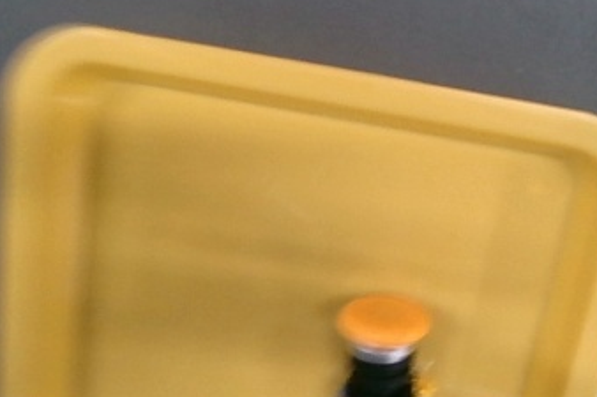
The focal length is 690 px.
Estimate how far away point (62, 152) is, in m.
0.302
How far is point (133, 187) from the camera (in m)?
0.318
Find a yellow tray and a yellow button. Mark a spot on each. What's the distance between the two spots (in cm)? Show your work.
Yellow tray: at (196, 200), depth: about 31.6 cm
Yellow button: at (373, 320), depth: about 30.1 cm
Offset across the image: about 9.6 cm
Depth offset = 31.6 - 30.1 = 1.5 cm
Total distance = sqrt(offset across the image^2 + depth offset^2) = sqrt(9.6^2 + 1.5^2) = 9.7 cm
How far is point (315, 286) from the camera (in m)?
0.321
